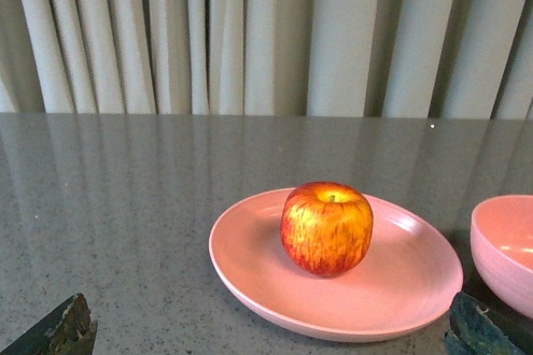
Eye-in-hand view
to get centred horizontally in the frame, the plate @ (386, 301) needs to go left.
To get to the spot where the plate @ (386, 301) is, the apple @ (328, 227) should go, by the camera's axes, 4.4 centimetres right, 5.5 centimetres down and 0.8 centimetres forward.
